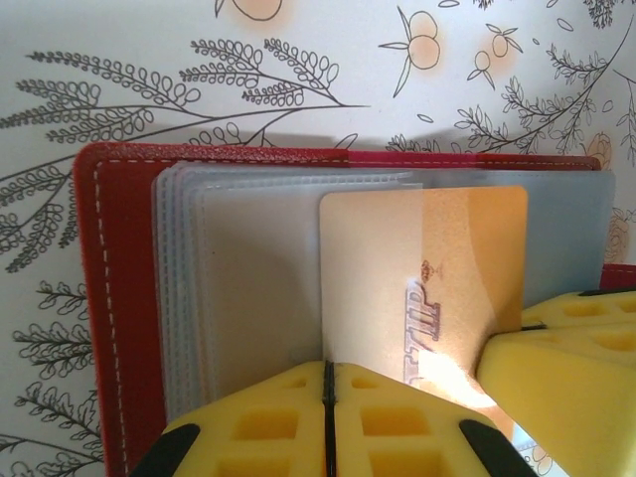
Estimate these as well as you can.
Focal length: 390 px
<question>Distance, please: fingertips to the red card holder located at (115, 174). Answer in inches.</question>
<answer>2.6</answer>
